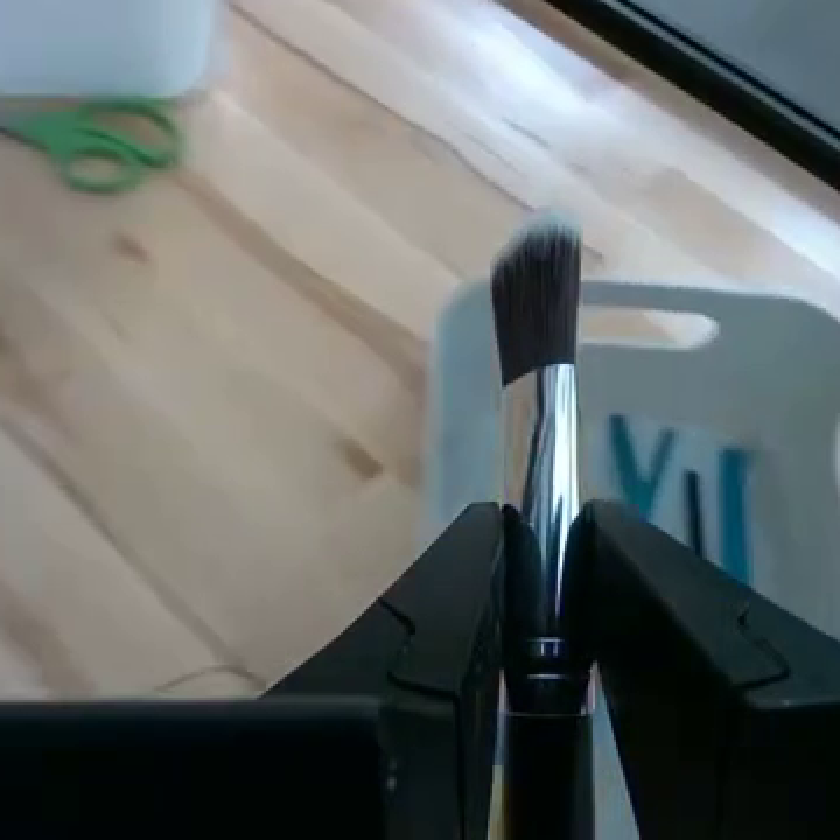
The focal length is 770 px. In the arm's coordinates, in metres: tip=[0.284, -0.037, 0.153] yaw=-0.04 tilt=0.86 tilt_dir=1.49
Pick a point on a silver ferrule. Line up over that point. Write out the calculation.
Silver ferrule: pixel (540, 411)
Where the gripper would land: (556, 551)
Error right in the picture: about -0.004 m
Error up in the picture: about 0.015 m
Picture right, in the arm's axes = (cos(yaw), sin(yaw)) = (cos(-0.04), sin(-0.04)) = (0.999, -0.040)
Picture up, in the arm's axes = (-sin(yaw), cos(yaw)) = (0.040, 0.999)
Move = error right * picture right + error up * picture up = -0.004 * (0.999, -0.040) + 0.015 * (0.040, 0.999) = (-0.003, 0.015) m
Goal = tip + move = (0.284, -0.037) + (-0.003, 0.015) = (0.281, -0.022) m
Distance to move = sqrt((-0.003)^2 + 0.015^2) = 0.015 m
Lined up before moving (within 0.02 m)? 0.015 < 0.02, so yes
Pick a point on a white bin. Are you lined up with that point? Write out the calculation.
White bin: pixel (15, 47)
Where the gripper would land: (556, 551)
Error right in the picture: about -0.212 m
Error up in the picture: about 0.266 m
Picture right, in the arm's axes = (cos(yaw), sin(yaw)) = (cos(-0.04), sin(-0.04)) = (0.999, -0.040)
Picture up, in the arm's axes = (-sin(yaw), cos(yaw)) = (0.040, 0.999)
Move = error right * picture right + error up * picture up = -0.212 * (0.999, -0.040) + 0.266 * (0.040, 0.999) = (-0.201, 0.274) m
Goal = tip + move = (0.284, -0.037) + (-0.201, 0.274) = (0.083, 0.237) m
Distance to move = sqrt((-0.201)^2 + 0.274^2) = 0.340 m
Lined up (within 0.02 m)? 0.340 >= 0.02, so no
